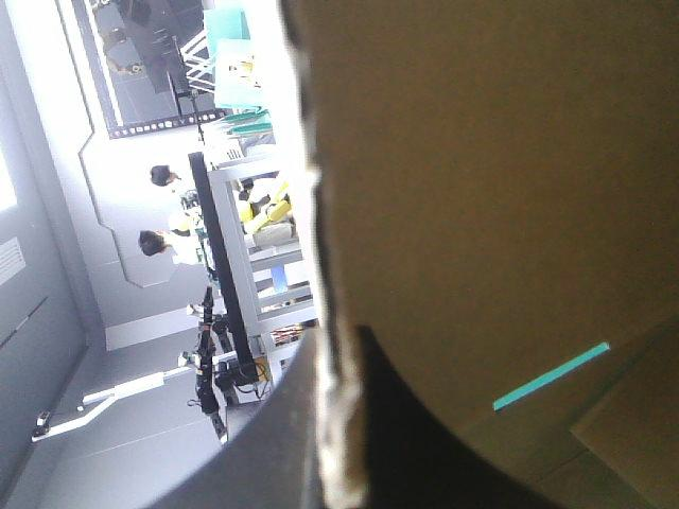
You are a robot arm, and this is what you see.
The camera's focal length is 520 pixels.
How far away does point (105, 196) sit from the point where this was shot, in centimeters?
Estimated at 466.6 cm.

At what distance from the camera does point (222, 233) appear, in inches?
Somewhere near 66.0 in.

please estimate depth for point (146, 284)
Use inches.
About 193.6 in from the camera.

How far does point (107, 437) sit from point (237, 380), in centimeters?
I'd say 239.4 cm.

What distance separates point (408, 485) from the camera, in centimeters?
Close to 6.2 cm.

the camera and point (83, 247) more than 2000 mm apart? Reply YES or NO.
YES

